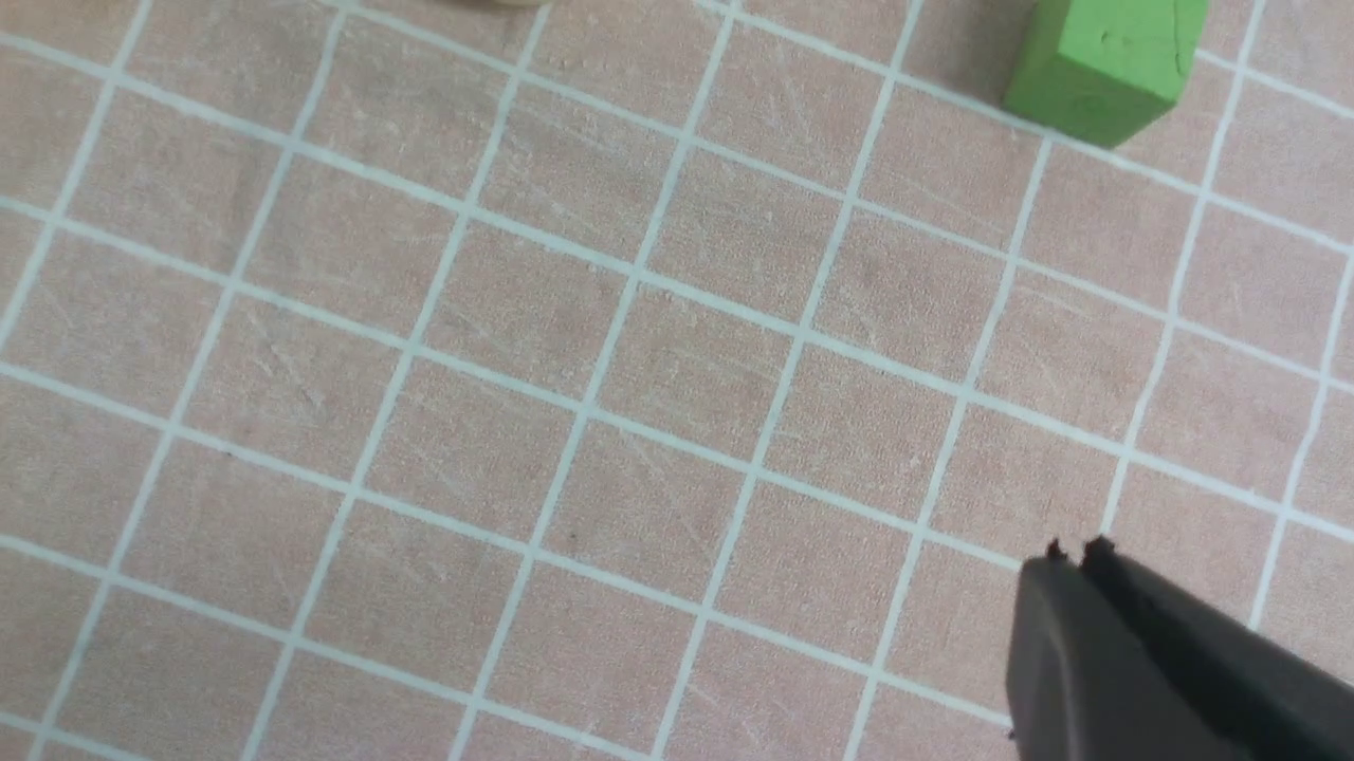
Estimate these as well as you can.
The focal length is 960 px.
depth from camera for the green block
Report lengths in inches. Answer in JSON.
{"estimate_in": 9.6}

